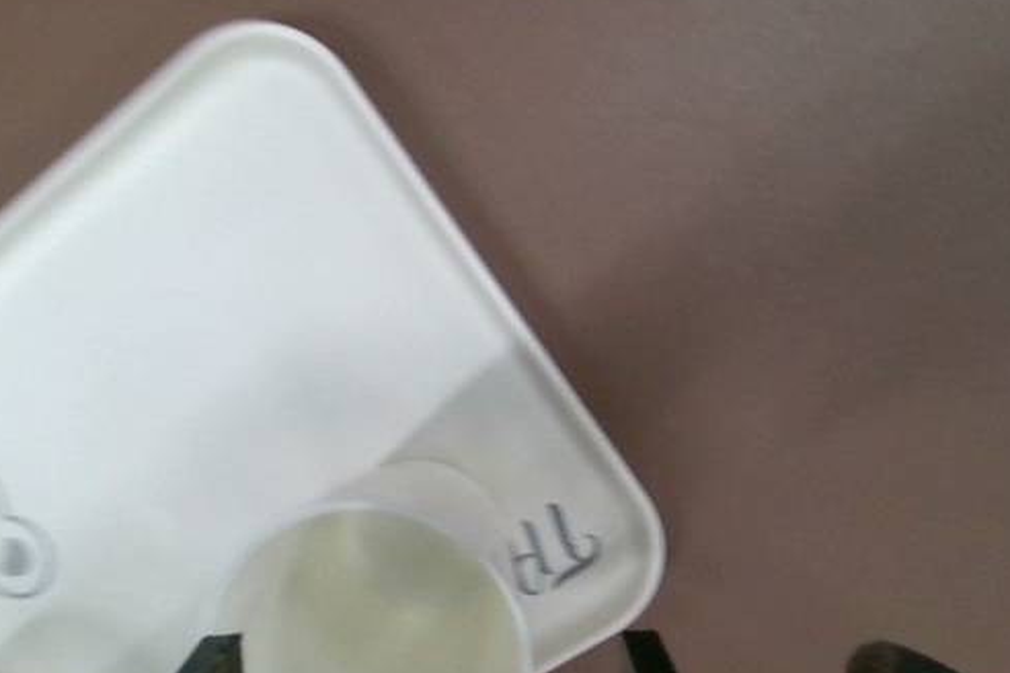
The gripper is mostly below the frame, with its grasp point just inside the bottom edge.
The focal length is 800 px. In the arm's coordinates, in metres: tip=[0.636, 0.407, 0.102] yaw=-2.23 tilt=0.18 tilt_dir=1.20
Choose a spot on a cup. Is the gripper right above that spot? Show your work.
Cup: at (370, 606)
Where the gripper would land: (479, 544)
Gap right in the image: about -0.038 m
Gap up in the image: about -0.028 m
Image right, in the arm's axes = (cos(yaw), sin(yaw)) = (cos(-2.23), sin(-2.23)) = (-0.612, -0.790)
Image up, in the arm's axes = (-sin(yaw), cos(yaw)) = (0.790, -0.612)
Move = gap right * image right + gap up * image up = -0.038 * (-0.612, -0.790) + (-0.028) * (0.790, -0.612) = (0.001, 0.047) m
Goal = tip + move = (0.636, 0.407) + (0.001, 0.047) = (0.637, 0.454) m
Length of the move = sqrt(0.001^2 + 0.047^2) = 0.047 m
Lined up (within 0.02 m)? 0.047 >= 0.02, so no
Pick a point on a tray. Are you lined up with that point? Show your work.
Tray: at (228, 312)
Where the gripper would land: (479, 544)
Gap right in the image: about -0.085 m
Gap up in the image: about 0.063 m
Image right, in the arm's axes = (cos(yaw), sin(yaw)) = (cos(-2.23), sin(-2.23)) = (-0.612, -0.790)
Image up, in the arm's axes = (-sin(yaw), cos(yaw)) = (0.790, -0.612)
Move = gap right * image right + gap up * image up = -0.085 * (-0.612, -0.790) + 0.063 * (0.790, -0.612) = (0.102, 0.029) m
Goal = tip + move = (0.636, 0.407) + (0.102, 0.029) = (0.738, 0.436) m
Length of the move = sqrt(0.102^2 + 0.029^2) = 0.106 m
Lined up (within 0.02 m)? 0.106 >= 0.02, so no
